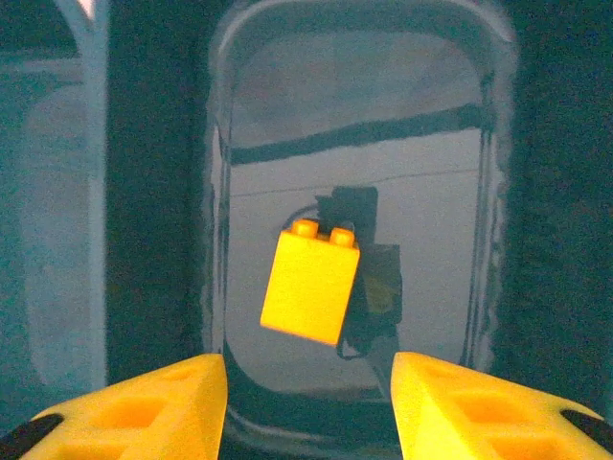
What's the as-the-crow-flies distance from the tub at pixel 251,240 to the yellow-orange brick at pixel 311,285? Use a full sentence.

The real-world distance between the tub at pixel 251,240 and the yellow-orange brick at pixel 311,285 is approximately 4.8cm.

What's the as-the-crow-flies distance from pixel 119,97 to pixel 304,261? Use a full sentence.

The real-world distance between pixel 119,97 and pixel 304,261 is approximately 8.6cm.

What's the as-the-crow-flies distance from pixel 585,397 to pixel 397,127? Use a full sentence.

The real-world distance between pixel 585,397 and pixel 397,127 is approximately 12.0cm.

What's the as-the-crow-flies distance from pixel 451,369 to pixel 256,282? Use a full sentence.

The real-world distance between pixel 451,369 and pixel 256,282 is approximately 11.7cm.

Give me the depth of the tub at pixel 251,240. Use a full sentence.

The estimated depth of the tub at pixel 251,240 from the camera is 18.2cm.

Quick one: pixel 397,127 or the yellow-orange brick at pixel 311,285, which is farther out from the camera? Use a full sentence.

Of the yellow-orange brick at pixel 311,285 and pixel 397,127, the more distant from the viewpoint is pixel 397,127.

